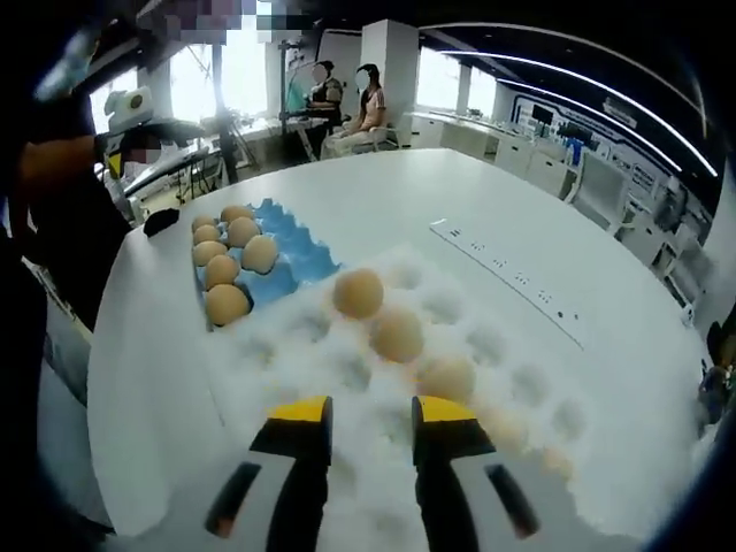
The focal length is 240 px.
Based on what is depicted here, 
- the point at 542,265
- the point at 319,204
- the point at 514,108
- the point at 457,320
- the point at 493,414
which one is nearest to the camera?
the point at 493,414

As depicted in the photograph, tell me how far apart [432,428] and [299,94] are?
186.3 cm

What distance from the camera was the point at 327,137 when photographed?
190.4cm

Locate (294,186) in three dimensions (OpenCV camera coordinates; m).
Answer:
(-0.162, -0.206, 0.475)

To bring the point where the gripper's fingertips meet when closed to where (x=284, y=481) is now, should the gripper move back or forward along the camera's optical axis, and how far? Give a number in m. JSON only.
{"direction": "back", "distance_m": 0.079}

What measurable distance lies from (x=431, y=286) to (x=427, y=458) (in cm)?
17.1

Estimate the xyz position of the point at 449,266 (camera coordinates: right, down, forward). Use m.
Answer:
(0.098, -0.020, 0.293)

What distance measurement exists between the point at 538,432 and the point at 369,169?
609 mm

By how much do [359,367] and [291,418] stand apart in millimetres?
82

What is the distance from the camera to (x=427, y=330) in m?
0.181

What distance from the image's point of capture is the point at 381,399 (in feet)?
0.475

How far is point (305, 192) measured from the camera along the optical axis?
451mm

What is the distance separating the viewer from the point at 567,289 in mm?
270

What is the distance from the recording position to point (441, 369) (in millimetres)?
145

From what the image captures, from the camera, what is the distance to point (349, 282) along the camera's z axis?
0.631 feet

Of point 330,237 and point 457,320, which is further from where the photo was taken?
point 330,237

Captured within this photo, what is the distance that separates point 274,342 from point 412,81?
480.9 centimetres

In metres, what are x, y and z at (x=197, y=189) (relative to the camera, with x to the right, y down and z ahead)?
(-2.059, -1.111, 2.182)

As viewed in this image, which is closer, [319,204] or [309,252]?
[309,252]

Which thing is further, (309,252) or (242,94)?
(242,94)

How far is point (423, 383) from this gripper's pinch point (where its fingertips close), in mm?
33

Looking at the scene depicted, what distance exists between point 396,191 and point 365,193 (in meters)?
0.065

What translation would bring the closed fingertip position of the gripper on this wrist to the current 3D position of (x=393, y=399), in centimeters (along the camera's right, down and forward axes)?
(0.4, 2.1, 1.7)

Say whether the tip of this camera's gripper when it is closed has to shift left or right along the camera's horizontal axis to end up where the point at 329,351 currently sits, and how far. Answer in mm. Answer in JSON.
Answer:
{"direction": "left", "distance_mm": 41}

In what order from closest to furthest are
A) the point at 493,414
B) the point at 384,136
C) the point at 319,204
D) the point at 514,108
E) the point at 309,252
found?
1. the point at 493,414
2. the point at 309,252
3. the point at 319,204
4. the point at 384,136
5. the point at 514,108

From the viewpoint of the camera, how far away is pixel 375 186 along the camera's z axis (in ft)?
1.564

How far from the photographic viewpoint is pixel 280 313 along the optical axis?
0.625ft
